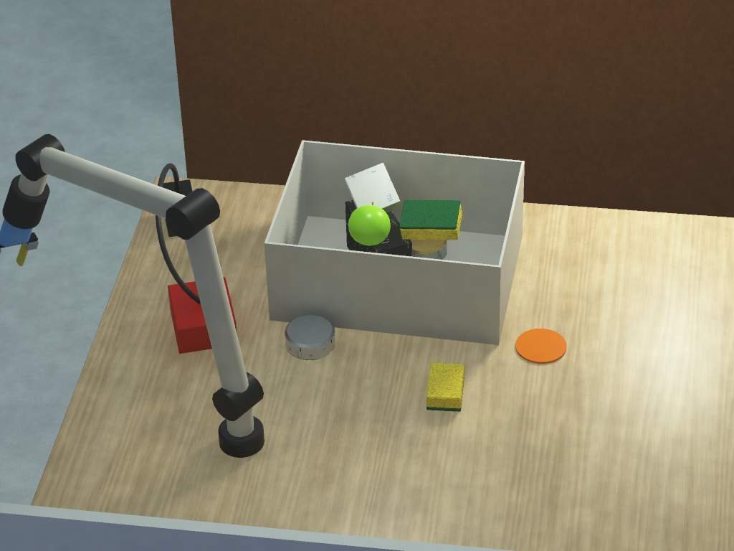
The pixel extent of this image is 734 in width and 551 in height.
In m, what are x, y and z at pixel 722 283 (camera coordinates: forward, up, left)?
(3.670, -0.013, -0.624)

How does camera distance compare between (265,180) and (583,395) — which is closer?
(583,395)

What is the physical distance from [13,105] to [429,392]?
255.1 cm

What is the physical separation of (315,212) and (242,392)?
626 mm

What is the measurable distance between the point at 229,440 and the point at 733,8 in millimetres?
1266

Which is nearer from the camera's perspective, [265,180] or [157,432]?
[157,432]

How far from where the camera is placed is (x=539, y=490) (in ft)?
10.782

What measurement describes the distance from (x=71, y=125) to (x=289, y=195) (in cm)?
204.5

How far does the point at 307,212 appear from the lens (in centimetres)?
383.1

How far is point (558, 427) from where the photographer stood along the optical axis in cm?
339.6

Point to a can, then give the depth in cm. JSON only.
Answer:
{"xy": [310, 337], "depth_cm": 352.9}

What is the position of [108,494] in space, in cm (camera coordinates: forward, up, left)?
(330.1, -34.5, 40.7)

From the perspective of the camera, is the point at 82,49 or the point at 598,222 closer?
the point at 598,222

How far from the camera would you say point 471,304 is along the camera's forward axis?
3511 millimetres

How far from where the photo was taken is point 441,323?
11.647 feet

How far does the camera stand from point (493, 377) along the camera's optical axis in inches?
137.50

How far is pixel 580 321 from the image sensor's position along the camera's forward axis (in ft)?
11.805

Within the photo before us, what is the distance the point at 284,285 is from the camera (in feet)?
11.691
